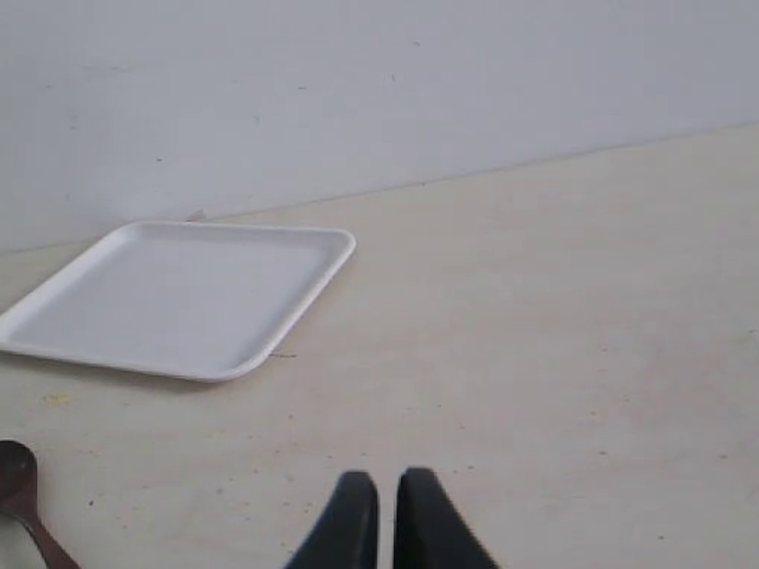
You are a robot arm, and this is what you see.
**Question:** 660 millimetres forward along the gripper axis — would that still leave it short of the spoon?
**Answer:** no

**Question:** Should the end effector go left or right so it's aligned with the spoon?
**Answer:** left

